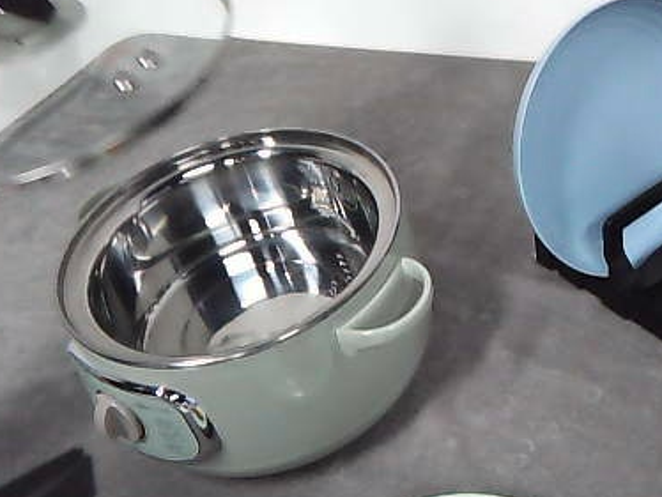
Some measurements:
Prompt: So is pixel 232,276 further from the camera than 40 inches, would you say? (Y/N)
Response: N.

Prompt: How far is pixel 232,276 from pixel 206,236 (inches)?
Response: 1.5 inches.

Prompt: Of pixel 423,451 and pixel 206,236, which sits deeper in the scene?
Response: Pixel 206,236.

